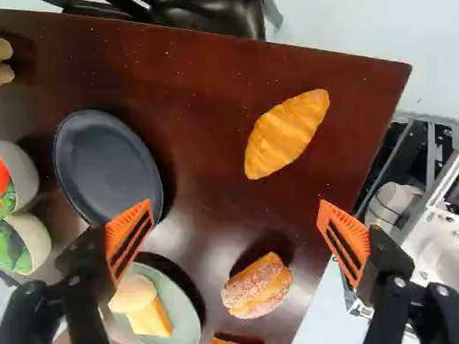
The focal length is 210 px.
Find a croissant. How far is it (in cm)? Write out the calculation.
Position in the image: (286, 134)
Endpoints: (245, 159), (329, 103)
Size in the image = √((329 - 245)² + (159 - 103)²) = 101 px
True size ≈ 12.1 cm
Depth = focal length · true size / size in the image = 210 · 12.1 / 101 = 25.2 cm
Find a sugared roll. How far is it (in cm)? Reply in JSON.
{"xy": [258, 287], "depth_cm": 30.3}
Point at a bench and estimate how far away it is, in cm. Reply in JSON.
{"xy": [192, 76], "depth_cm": 29.9}
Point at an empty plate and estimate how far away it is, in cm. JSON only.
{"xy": [108, 164], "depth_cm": 39.0}
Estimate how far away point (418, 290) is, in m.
0.105
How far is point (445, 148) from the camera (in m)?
0.456
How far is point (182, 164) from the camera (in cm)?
34.6
